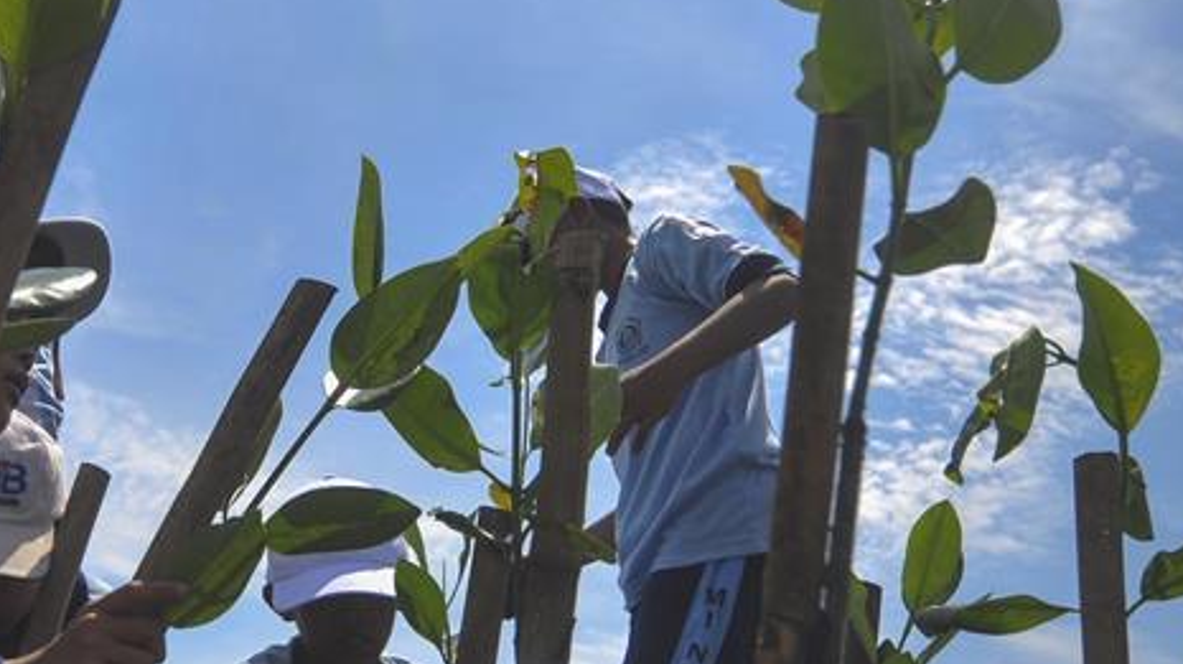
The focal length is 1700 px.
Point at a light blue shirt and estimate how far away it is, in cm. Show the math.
Location: (711, 421)
Edge pixels: (685, 222), (690, 563)
Apparent span = sqrt((690 - 685)^2 + (563 - 222)^2) = 341 px
Real span: about 47.3 cm
Distance from the camera = focal length * real span / apparent span = 1700 * 47.3 / 341 = 235.8 cm
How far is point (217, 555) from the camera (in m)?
1.436
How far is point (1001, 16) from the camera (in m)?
1.313
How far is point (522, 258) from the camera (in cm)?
171.0
